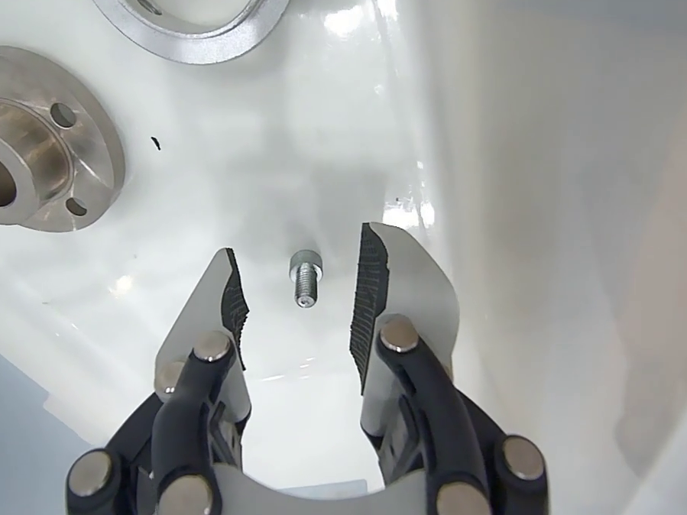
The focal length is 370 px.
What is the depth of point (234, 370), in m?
0.08
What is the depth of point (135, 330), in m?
0.17
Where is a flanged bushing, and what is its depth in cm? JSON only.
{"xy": [22, 139], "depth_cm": 9.2}
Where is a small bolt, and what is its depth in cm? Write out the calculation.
Location: (302, 280)
Endpoints: (306, 249), (306, 308)
Span in pixels = 308 - 249 = 59 px
True span ≈ 2.2 cm
Depth = focal length * true span / span in pixels = 370 * 2.2 / 59 = 13.8 cm
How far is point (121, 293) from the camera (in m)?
0.15
